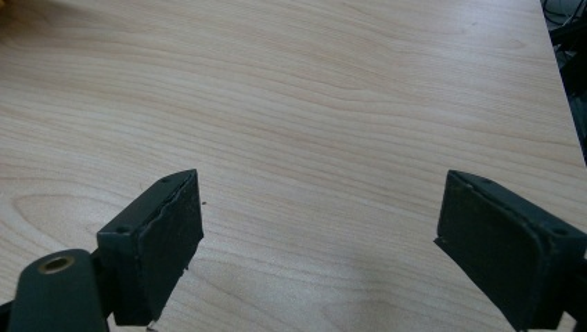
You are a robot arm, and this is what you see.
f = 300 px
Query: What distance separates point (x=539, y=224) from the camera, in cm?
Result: 6.5 cm
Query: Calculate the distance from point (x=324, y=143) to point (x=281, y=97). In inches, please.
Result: 1.6 in
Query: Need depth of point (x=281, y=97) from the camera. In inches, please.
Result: 7.1 in
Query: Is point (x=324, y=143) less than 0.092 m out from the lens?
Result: No
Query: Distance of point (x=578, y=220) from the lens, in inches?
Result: 5.8 in
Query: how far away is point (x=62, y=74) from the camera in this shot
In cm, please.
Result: 18.5 cm
